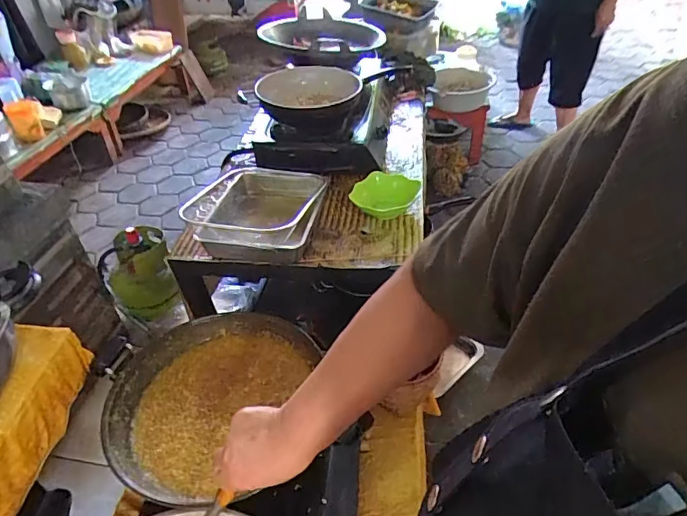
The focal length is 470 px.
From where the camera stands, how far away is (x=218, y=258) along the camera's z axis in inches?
43.62

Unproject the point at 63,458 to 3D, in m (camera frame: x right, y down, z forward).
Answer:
(-0.742, 0.531, 1.252)

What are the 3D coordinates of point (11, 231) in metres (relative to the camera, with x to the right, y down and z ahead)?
(-0.795, -0.063, 1.131)

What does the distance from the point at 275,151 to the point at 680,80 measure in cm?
122.1

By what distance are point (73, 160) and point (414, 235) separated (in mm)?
2022

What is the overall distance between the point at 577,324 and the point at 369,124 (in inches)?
48.94

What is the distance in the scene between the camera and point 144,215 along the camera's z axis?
2308 mm

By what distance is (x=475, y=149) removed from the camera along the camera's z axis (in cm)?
253.1

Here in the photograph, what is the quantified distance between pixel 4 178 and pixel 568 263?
1268mm

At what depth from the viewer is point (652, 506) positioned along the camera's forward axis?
16.6cm

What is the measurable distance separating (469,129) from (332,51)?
1.452 meters

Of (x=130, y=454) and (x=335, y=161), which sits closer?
(x=130, y=454)

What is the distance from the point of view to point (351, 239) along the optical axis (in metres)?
1.165

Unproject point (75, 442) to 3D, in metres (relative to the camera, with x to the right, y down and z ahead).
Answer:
(-0.723, 0.498, 1.276)

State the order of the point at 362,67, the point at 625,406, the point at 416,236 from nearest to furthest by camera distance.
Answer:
1. the point at 625,406
2. the point at 416,236
3. the point at 362,67

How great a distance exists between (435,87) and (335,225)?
3.654ft

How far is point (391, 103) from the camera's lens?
5.480 feet

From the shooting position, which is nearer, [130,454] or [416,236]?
[130,454]

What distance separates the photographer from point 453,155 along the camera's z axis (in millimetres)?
2473

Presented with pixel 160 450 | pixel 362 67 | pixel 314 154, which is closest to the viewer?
pixel 160 450

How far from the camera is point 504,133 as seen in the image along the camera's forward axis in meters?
2.676

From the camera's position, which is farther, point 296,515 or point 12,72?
point 12,72

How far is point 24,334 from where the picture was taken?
2.707 feet
